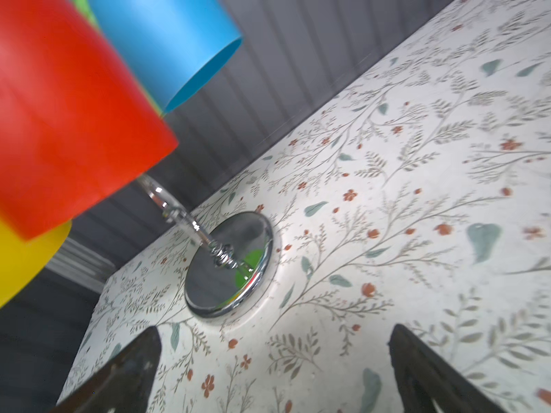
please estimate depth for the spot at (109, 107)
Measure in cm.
Around 9.3 centimeters.
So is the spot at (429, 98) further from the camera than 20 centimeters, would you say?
Yep.
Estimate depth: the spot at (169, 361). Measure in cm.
26.8 centimeters, roughly.
